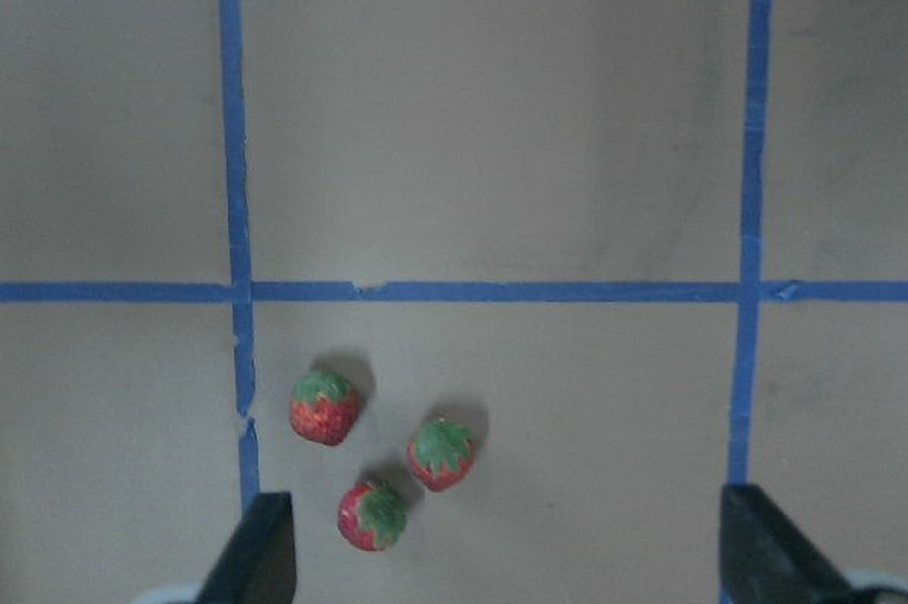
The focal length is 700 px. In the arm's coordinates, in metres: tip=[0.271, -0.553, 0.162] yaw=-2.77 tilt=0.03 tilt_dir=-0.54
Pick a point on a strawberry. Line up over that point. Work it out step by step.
Strawberry: at (324, 400)
Where the gripper would land: (486, 342)
Error right in the image ≈ -0.075 m
Error up in the image ≈ -0.021 m
Image right, in the arm's axes = (cos(yaw), sin(yaw)) = (cos(-2.77), sin(-2.77)) = (-0.932, -0.363)
Image up, in the arm's axes = (-sin(yaw), cos(yaw)) = (0.363, -0.932)
Move = error right × image right + error up × image up = -0.075 × (-0.932, -0.363) + (-0.021) × (0.363, -0.932) = (0.062, 0.047) m
Goal = tip + move = (0.271, -0.553) + (0.062, 0.047) = (0.333, -0.506) m
Length of the move = √(0.062² + 0.047²) = 0.078 m
Lined up before the move (within 0.02 m)? 0.078 ≥ 0.02, so no
